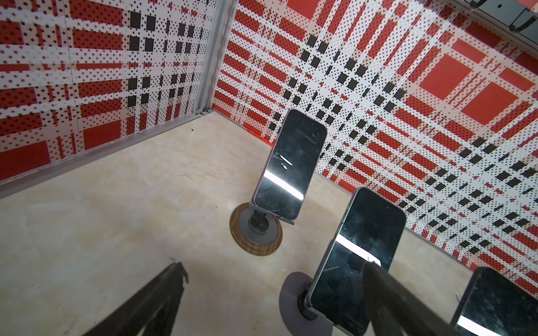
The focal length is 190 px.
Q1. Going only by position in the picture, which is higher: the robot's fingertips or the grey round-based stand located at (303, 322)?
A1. the robot's fingertips

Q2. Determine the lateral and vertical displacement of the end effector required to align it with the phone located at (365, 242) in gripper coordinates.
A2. right: 0.112 metres, then down: 0.088 metres

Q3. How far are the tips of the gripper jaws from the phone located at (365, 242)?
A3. ~0.174 metres

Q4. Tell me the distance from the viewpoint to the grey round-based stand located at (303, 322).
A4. ~0.246 metres

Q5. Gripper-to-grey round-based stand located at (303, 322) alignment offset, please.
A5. right: 0.042 metres, then down: 0.193 metres

